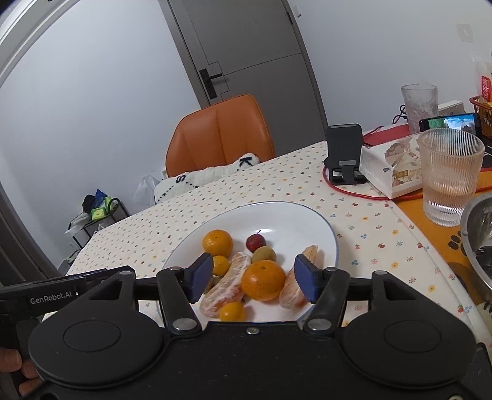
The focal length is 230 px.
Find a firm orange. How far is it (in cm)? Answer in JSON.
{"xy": [263, 280], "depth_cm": 20.2}
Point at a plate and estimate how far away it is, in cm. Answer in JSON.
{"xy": [307, 215], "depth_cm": 26.3}
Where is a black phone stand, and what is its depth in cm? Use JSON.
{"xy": [344, 154], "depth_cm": 36.0}
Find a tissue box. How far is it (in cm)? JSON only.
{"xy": [393, 166], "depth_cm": 24.6}
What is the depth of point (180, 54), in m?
1.333
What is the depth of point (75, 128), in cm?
144.6
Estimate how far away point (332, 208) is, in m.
0.312
